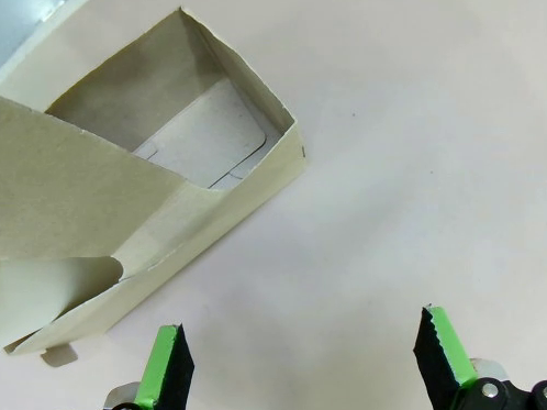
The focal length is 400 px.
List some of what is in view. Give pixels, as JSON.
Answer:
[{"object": "carrier", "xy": [181, 173]}]

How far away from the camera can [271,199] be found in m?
0.245

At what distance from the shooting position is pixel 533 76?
0.226 m

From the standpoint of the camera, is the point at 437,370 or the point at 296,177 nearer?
the point at 437,370

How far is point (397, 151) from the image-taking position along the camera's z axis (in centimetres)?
23.6

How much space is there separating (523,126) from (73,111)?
271mm

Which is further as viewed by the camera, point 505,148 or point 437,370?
point 505,148

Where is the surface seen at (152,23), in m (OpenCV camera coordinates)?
(-0.093, -0.139, 0.275)

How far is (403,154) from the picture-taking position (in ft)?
0.771

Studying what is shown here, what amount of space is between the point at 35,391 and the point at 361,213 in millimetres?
286

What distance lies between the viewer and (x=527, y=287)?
0.698ft

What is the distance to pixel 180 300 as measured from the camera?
24.6 cm

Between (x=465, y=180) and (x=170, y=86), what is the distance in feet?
0.615

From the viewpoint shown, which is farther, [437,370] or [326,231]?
[326,231]

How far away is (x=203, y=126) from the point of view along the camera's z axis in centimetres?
25.7

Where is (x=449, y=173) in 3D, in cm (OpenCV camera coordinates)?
(10.8, -2.1, 22.9)

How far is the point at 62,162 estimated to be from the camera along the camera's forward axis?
3.13 inches

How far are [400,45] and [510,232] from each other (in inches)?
5.53
